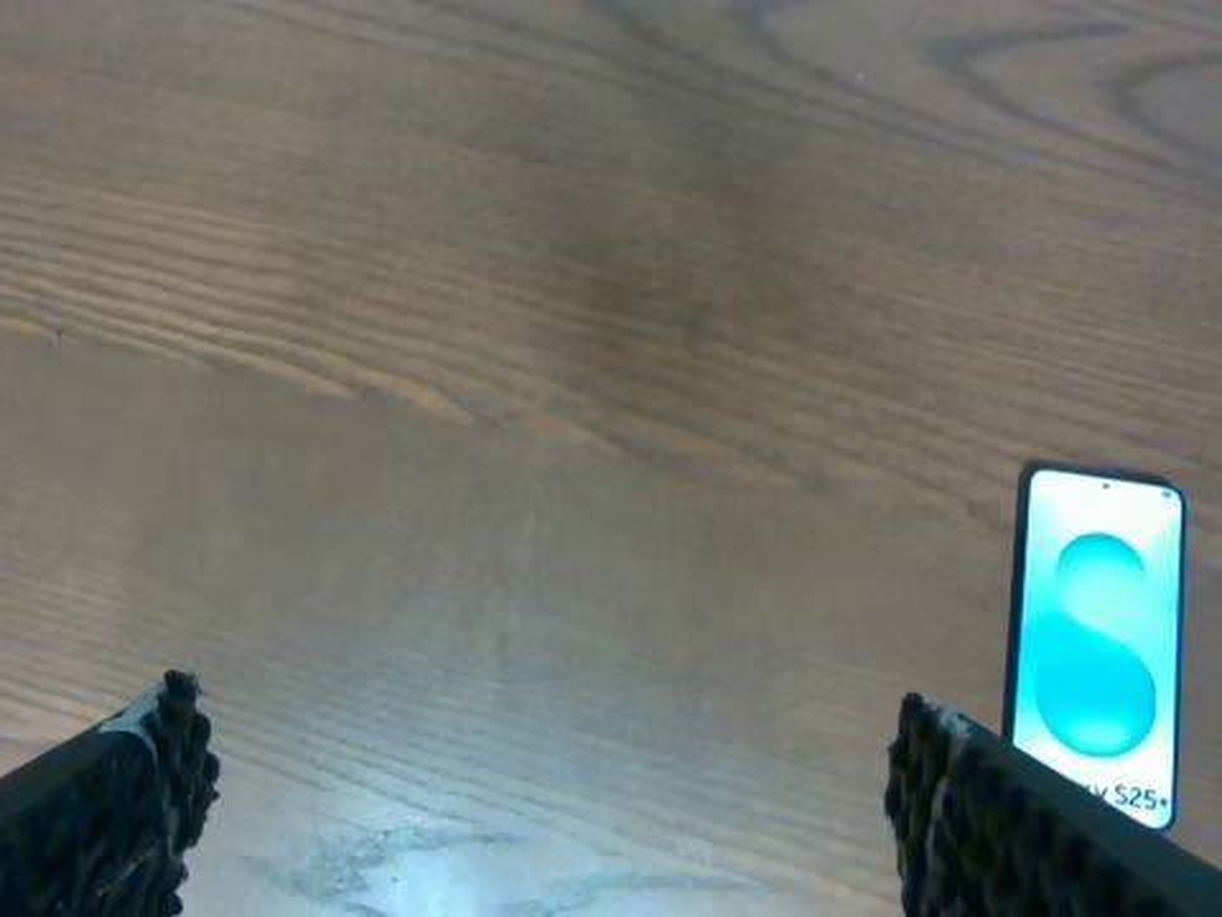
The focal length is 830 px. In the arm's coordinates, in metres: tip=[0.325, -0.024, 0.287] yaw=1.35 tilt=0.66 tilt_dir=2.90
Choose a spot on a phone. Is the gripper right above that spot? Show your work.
Phone: pixel (1095, 620)
Going straight down, the gripper lands at: (543, 659)
Offset right in the picture ≈ 0.255 m
Offset up in the picture ≈ 0.020 m
Picture right, in the arm's axes = (cos(yaw), sin(yaw)) = (cos(1.35), sin(1.35)) = (0.219, 0.976)
Picture up, in the arm's axes = (-sin(yaw), cos(yaw)) = (-0.976, 0.219)
Move = offset right × picture right + offset up × picture up = 0.255 × (0.219, 0.976) + 0.020 × (-0.976, 0.219) = (0.036, 0.253) m
Goal = tip + move = (0.325, -0.024) + (0.036, 0.253) = (0.361, 0.229) m
Length of the move = √(0.036² + 0.253²) = 0.256 m
Lined up (within 0.02 m)? 0.256 ≥ 0.02, so no
